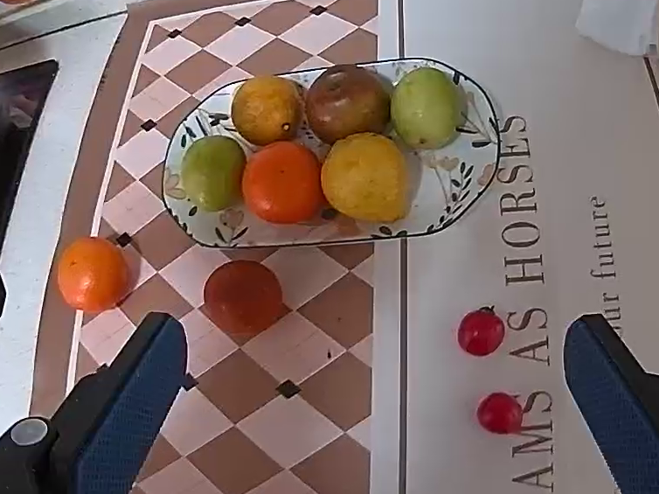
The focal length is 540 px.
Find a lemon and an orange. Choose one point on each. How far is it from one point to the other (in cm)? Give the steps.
Lemon: at (364, 169), depth ~ 36.6 cm
Orange: at (281, 189), depth ~ 38.3 cm
Gap across the image ~ 6.1 cm
Depth gap = 38.3 - 36.6 = 1.7 cm
Distance = sqrt(gap across the image**2 + depth gap**2) = sqrt(6.1**2 + 1.7**2) = 6.3 cm
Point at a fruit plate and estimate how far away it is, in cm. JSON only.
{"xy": [452, 177], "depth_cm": 41.3}
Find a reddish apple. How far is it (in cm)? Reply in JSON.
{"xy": [500, 413], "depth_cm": 31.6}
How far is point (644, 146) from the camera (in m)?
0.405
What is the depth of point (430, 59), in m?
0.443
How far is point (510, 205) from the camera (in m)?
0.404
